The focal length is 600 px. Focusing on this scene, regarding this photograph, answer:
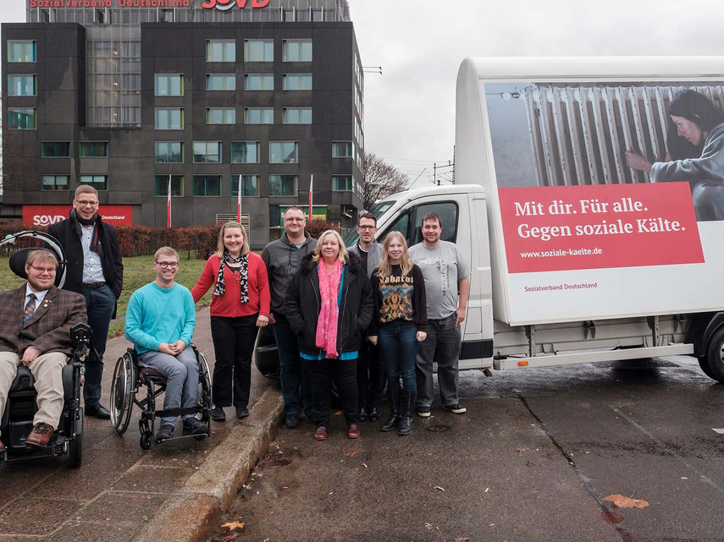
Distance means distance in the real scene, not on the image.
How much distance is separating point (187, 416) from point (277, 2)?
221ft

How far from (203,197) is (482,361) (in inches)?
2071

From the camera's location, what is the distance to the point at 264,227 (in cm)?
5560

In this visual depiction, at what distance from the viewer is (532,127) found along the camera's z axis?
638 cm

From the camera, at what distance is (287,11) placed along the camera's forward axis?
6472cm

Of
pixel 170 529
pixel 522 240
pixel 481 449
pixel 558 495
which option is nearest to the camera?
pixel 170 529

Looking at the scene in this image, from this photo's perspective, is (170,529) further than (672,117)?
No

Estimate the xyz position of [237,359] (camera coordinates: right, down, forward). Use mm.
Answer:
(-1129, 808, 5540)

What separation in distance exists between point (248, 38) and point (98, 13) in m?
24.9

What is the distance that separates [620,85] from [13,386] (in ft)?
20.9

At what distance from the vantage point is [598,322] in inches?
259

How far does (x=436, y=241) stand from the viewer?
571cm

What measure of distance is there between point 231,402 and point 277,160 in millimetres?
51334

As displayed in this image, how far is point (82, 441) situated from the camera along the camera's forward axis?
15.7 feet

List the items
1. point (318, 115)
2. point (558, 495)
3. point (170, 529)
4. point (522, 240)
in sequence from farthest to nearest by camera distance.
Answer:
point (318, 115)
point (522, 240)
point (558, 495)
point (170, 529)

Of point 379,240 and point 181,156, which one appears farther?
point 181,156

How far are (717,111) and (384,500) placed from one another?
5.62 metres

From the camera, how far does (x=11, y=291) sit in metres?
4.68

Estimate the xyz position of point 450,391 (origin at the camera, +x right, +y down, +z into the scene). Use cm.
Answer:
(90, 122, 605)

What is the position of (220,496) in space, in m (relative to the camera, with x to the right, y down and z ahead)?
(-0.90, 1.44, 3.90)

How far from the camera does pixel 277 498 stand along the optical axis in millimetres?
4216

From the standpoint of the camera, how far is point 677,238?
6.37 meters
